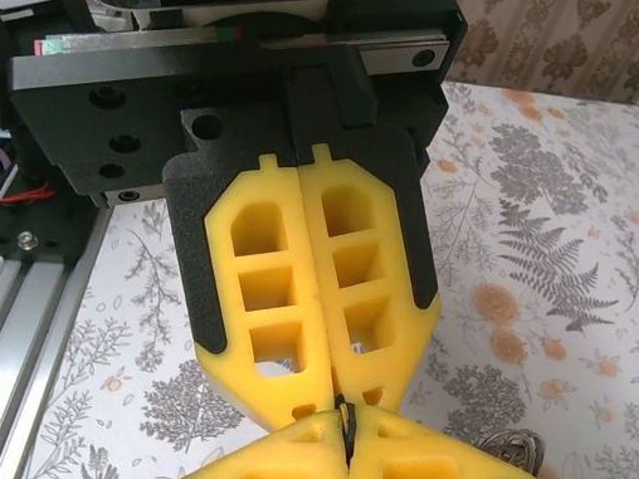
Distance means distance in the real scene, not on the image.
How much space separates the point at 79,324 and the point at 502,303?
0.33m

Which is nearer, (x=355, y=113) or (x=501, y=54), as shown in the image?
(x=355, y=113)

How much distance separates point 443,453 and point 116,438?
0.28 metres

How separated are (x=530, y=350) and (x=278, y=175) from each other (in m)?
0.34

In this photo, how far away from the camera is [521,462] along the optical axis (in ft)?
1.04

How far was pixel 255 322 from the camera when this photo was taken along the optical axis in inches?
3.76

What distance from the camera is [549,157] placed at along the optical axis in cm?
55.8

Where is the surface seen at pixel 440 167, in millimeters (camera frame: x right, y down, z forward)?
(129, -76, 517)

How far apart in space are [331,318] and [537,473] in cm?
29.1

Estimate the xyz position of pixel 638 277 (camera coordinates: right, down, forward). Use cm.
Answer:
(30.1, 3.6, 44.7)

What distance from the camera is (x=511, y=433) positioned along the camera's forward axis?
1.079 ft

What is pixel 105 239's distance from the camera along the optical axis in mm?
396

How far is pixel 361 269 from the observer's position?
0.11 meters

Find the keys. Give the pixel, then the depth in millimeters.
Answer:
(520, 448), 322 millimeters

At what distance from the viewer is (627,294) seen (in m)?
0.43

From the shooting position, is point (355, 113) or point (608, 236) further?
point (608, 236)

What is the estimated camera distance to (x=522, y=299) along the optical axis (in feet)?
1.35
